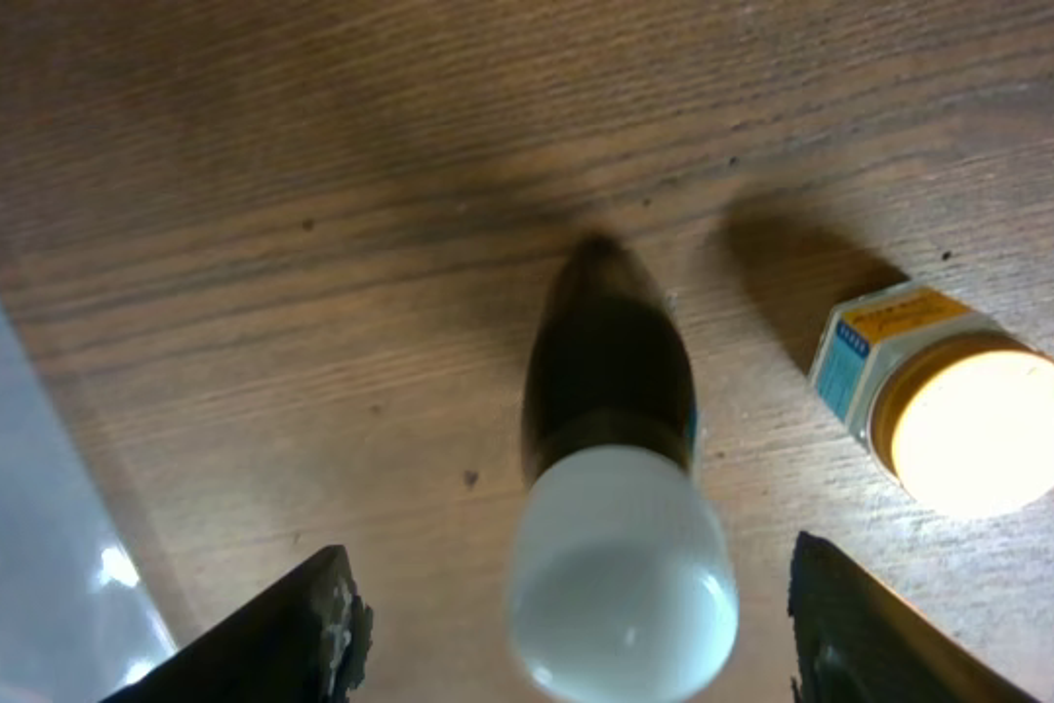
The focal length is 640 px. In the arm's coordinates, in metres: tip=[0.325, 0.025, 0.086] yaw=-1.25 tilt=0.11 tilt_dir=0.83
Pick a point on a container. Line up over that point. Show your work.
Container: at (963, 409)
Spot straight below the gripper: (545, 581)
Gap right in the picture ≈ 0.083 m
Gap up in the picture ≈ 0.011 m
Picture right, in the arm's axes = (cos(yaw), sin(yaw)) = (cos(-1.25), sin(-1.25)) = (0.315, -0.949)
Picture up, in the arm's axes = (-sin(yaw), cos(yaw)) = (0.949, 0.315)
Move = gap right · picture right + gap up · picture up = 0.083 · (0.315, -0.949) + 0.011 · (0.949, 0.315) = (0.037, -0.075) m
Target = tip + move = (0.325, 0.025) + (0.037, -0.075) = (0.362, -0.050) m
Length of the move = √(0.037² + (-0.075)²) = 0.084 m
Already lined up (within 0.02 m)? 0.084 ≥ 0.02, so no
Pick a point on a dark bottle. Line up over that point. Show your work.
Dark bottle: at (623, 598)
Spot straight below the gripper: (545, 581)
Gap right in the picture ≈ 0.011 m
Gap up in the picture ≈ 0.010 m, after correcting for the viewing angle (in raw pixels, the point is below the landing spot)
Picture right, in the arm's axes = (cos(yaw), sin(yaw)) = (cos(-1.25), sin(-1.25)) = (0.315, -0.949)
Picture up, in the arm's axes = (-sin(yaw), cos(yaw)) = (0.949, 0.315)
Move = gap right · picture right + gap up · picture up = 0.011 · (0.315, -0.949) + 0.010 · (0.949, 0.315) = (0.013, -0.007) m
Target = tip + move = (0.325, 0.025) + (0.013, -0.007) = (0.338, 0.018) m
Length of the move = √(0.013² + (-0.007)²) = 0.015 m
Already lined up (within 0.02 m)? 0.015 < 0.02, so yes
